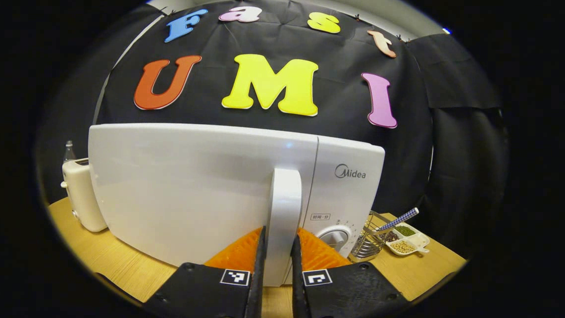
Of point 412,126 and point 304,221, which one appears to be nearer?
point 304,221

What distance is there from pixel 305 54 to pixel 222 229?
2.282 feet

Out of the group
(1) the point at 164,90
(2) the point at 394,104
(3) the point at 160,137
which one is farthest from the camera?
(2) the point at 394,104

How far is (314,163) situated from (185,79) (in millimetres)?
618

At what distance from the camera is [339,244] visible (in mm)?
124

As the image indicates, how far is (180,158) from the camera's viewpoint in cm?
11.4

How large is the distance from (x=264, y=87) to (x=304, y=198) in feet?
1.628

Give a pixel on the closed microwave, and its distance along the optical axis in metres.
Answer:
[187, 190], 0.118 metres

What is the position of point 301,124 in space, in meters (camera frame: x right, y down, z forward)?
(0.064, -0.130, 0.512)

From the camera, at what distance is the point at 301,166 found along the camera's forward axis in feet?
0.390

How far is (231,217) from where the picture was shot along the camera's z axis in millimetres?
124

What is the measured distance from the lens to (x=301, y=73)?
50.8 cm

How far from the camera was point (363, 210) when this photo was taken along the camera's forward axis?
0.129 meters

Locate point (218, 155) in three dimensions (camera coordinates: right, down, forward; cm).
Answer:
(-5.0, -0.3, 11.6)

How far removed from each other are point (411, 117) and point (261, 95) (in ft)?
2.239

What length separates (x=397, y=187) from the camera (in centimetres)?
55.1

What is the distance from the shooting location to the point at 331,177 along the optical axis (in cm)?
12.1

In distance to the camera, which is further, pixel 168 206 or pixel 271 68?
pixel 271 68
